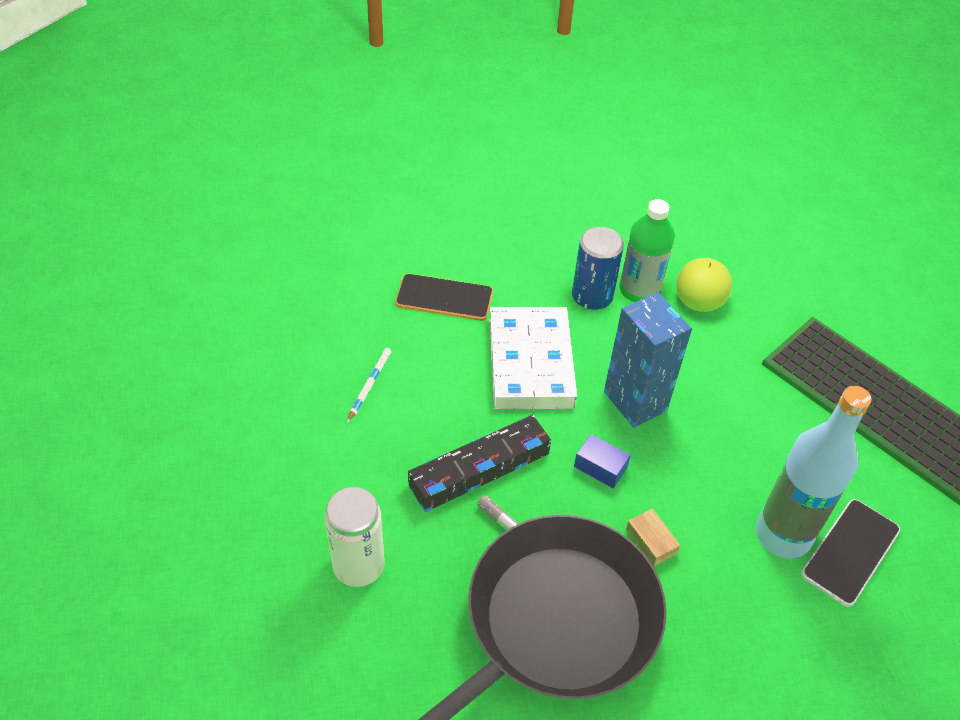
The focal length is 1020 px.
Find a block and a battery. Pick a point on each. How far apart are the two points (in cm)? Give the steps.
Block: pixel (653, 537), depth ≈ 131.8 cm
Battery: pixel (496, 513), depth ≈ 133.8 cm
Gap in the image plane ≈ 20.4 cm
Depth gap = 133.8 − 131.8 = 2.0 cm
Total distance = √(gap in the image plane² + depth gap²) = √(20.4² + 2.0²) = 20.5 cm
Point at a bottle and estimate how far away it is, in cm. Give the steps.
Location: (813, 479)
Edges: (789, 454), (846, 487)
Size in pixels = √((846 − 789)² + (487 − 454)²) = 66 px
Physical size ≈ 7.6 cm
Distance = focal length × physical size ÷ size in pixels = 1020 × 7.6 ÷ 66 = 117.5 cm
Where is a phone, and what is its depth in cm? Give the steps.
Location: (444, 297)
Edges: (399, 289), (489, 304)
Size in pixels = √((489 − 399)² + (304 − 289)²) = 91 px
Physical size ≈ 14.3 cm
Distance = focal length × physical size ÷ size in pixels = 1020 × 14.3 ÷ 91 = 160.3 cm
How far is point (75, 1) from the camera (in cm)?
203.1
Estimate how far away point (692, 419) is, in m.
1.467
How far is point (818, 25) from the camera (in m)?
2.116
